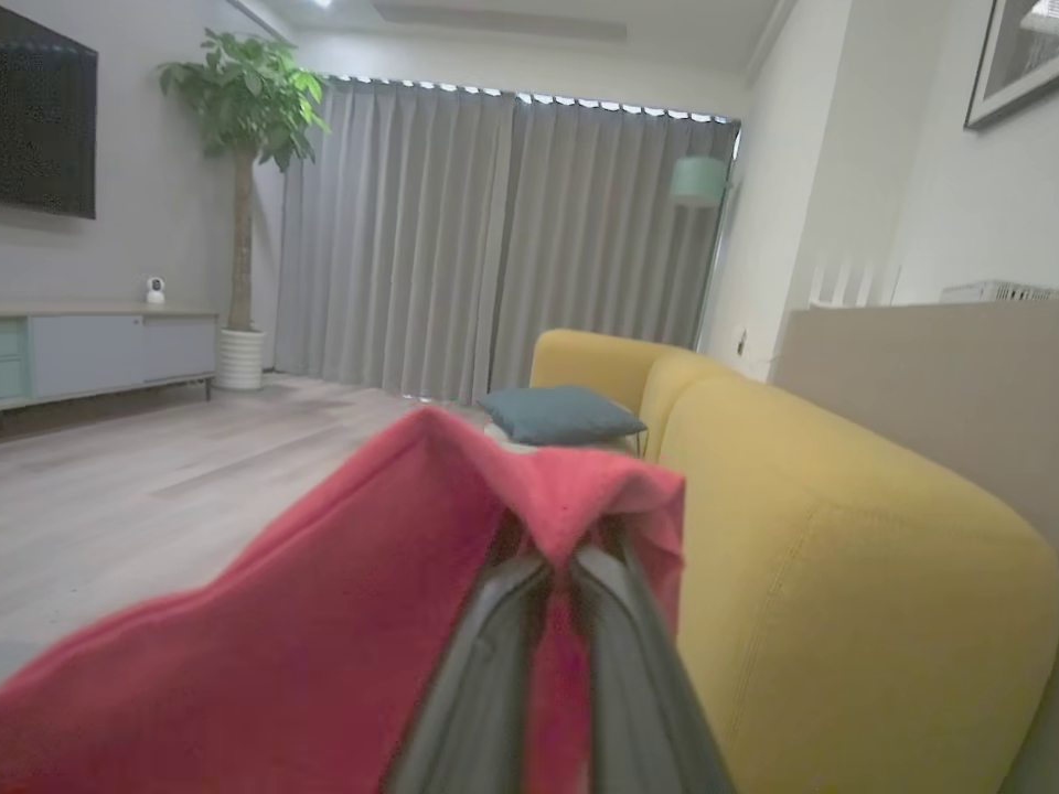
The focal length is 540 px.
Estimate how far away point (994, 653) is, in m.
0.498
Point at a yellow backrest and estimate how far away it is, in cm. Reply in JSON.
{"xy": [870, 626], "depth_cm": 50.8}
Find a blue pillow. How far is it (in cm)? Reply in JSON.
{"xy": [547, 417], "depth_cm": 179.2}
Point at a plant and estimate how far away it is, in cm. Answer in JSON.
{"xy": [248, 95], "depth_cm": 284.6}
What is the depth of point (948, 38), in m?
1.495
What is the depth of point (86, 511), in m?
1.585
